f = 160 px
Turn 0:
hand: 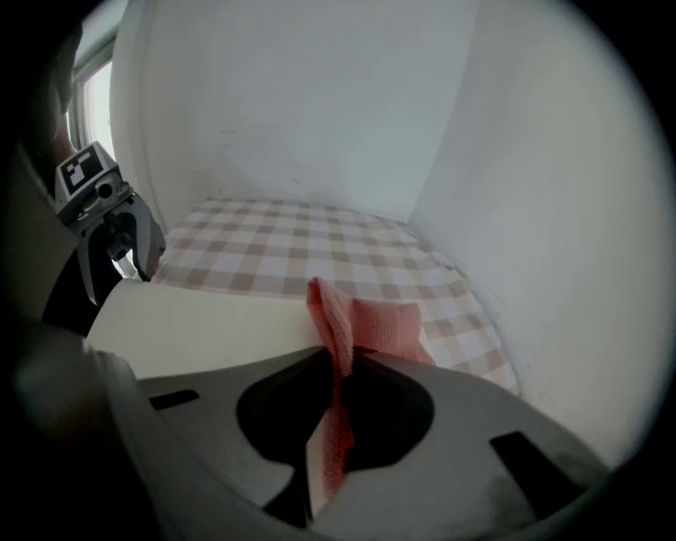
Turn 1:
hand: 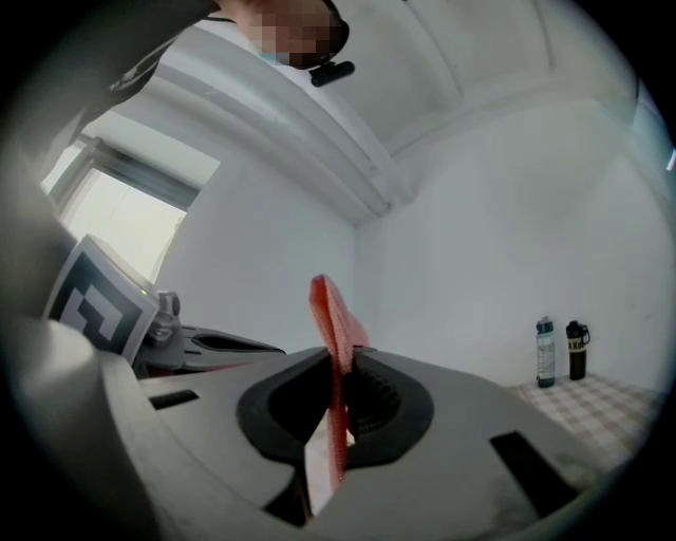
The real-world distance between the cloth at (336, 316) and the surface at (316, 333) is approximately 81.8cm.
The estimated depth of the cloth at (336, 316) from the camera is 10.3cm.
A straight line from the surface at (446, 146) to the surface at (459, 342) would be 142.9cm long.
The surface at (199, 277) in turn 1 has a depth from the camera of 50.2cm.
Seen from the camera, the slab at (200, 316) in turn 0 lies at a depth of 10.5cm.
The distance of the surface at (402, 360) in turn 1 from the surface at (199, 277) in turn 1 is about 72.1cm.
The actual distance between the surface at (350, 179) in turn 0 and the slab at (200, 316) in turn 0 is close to 46.9cm.
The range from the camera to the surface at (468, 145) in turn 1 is 83.1cm.
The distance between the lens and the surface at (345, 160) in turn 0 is 39.7cm.
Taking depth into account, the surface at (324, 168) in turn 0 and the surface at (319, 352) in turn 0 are 45.7cm apart.
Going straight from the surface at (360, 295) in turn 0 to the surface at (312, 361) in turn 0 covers 16.0cm.
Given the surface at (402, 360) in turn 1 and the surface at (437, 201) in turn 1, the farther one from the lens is the surface at (437, 201) in turn 1.
